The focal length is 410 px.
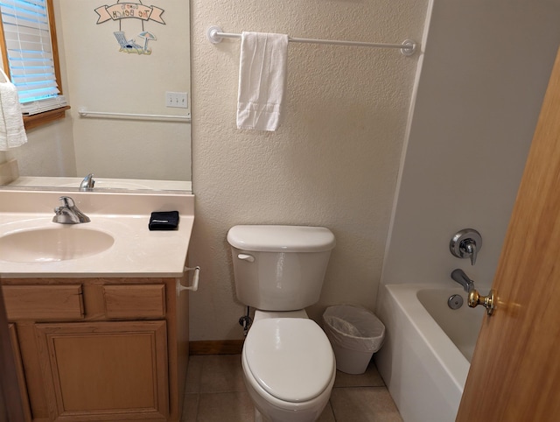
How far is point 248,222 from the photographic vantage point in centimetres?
188

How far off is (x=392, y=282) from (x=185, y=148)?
3.92 feet

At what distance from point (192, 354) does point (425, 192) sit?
4.70ft

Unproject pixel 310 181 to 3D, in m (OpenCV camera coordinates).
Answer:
(0.14, -0.13, 1.85)

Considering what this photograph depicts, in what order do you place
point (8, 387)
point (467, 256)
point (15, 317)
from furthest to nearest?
point (467, 256) → point (15, 317) → point (8, 387)

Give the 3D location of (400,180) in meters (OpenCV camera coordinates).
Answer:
(0.55, -0.14, 1.84)

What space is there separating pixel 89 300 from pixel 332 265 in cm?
112

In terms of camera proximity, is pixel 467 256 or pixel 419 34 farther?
pixel 467 256

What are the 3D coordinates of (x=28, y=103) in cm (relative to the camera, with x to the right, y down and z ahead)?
(-104, -44, 167)

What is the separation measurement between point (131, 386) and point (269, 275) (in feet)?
2.24

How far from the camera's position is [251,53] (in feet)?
5.02

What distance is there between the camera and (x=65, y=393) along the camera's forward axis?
1.48 m

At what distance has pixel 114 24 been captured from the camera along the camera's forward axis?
1583 millimetres

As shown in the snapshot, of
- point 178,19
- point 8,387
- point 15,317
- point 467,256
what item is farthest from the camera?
point 467,256

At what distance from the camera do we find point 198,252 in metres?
1.92

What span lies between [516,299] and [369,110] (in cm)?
108

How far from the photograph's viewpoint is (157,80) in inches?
65.1

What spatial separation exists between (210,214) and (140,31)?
80 cm

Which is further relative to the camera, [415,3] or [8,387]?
[415,3]

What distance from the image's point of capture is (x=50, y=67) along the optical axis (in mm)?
1651

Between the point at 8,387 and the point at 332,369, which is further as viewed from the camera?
the point at 332,369

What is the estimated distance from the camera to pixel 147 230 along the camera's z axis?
162 cm

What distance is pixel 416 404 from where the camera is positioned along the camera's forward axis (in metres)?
1.69
